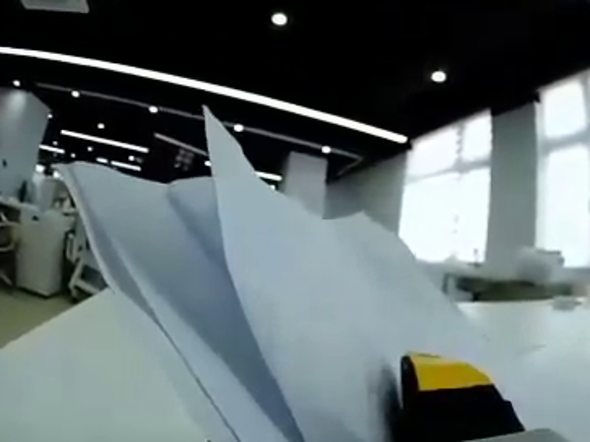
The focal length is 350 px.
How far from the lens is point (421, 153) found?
180.70 inches

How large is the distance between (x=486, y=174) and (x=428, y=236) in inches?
45.87

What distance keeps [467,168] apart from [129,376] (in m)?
4.054

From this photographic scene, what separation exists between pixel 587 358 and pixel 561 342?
0.135 m

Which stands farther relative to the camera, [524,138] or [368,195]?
[368,195]

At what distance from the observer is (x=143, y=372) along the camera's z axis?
0.275m

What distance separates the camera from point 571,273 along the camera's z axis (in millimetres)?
2075

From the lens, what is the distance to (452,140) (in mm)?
3923

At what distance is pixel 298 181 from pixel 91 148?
4.605 meters

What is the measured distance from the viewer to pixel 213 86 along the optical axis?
151.76 inches

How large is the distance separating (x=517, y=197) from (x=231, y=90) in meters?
3.397

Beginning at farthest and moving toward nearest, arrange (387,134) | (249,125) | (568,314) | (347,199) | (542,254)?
(347,199) → (249,125) → (387,134) → (542,254) → (568,314)

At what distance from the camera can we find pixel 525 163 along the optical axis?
8.873 ft

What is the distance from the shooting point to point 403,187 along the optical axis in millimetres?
4892

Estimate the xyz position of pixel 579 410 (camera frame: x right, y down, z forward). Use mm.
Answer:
(245, 190, 199)

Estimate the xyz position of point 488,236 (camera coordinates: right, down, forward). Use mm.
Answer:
(1937, 184, 3072)

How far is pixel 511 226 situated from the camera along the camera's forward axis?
2.803m

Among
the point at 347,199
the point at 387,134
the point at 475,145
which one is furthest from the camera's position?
the point at 347,199

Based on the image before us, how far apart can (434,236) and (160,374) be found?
414.6 centimetres

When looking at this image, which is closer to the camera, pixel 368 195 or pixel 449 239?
pixel 449 239

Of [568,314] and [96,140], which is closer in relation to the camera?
[568,314]

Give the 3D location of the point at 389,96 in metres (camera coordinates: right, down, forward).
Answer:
(1.204, -1.647, 4.193)

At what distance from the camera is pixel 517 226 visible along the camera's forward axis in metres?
2.714
